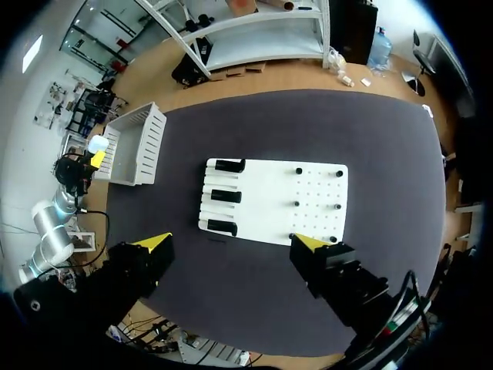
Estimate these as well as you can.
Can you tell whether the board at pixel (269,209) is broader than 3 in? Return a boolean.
true
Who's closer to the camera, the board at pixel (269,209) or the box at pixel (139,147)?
the board
